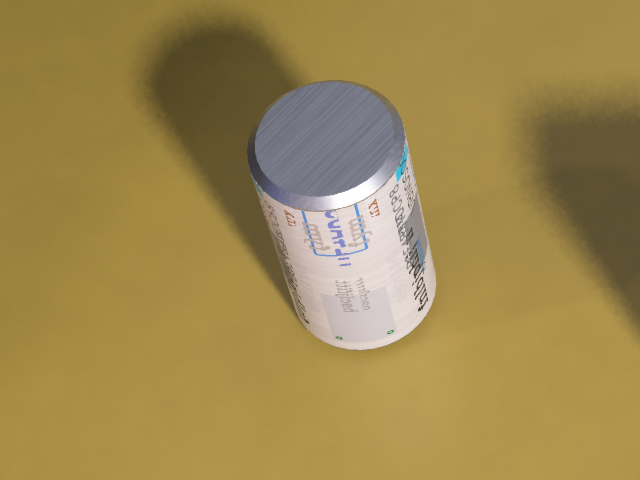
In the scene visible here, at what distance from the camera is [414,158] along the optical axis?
99.5cm

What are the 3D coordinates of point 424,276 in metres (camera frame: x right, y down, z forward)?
(0.046, 0.016, 0.922)

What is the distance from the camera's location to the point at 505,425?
35.82 inches

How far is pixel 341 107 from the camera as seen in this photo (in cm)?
86.5

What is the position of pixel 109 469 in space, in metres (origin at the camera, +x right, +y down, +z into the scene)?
(-0.094, 0.102, 0.929)

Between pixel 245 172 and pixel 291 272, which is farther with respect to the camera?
pixel 245 172

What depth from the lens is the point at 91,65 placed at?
1.058m

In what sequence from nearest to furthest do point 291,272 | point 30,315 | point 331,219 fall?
point 331,219 < point 291,272 < point 30,315

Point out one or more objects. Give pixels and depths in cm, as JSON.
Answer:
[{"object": "can", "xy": [344, 213], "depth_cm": 84.6}]

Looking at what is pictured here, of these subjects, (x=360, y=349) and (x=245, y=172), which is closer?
(x=360, y=349)

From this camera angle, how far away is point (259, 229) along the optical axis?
0.987 m

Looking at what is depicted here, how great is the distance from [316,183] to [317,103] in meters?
0.040

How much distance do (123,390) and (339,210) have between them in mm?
166

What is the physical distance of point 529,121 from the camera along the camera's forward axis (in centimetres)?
99.6

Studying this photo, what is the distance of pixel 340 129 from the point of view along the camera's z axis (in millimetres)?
859

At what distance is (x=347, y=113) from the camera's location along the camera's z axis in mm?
863

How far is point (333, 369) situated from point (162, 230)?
0.117 meters

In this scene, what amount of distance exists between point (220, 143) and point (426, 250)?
0.148m
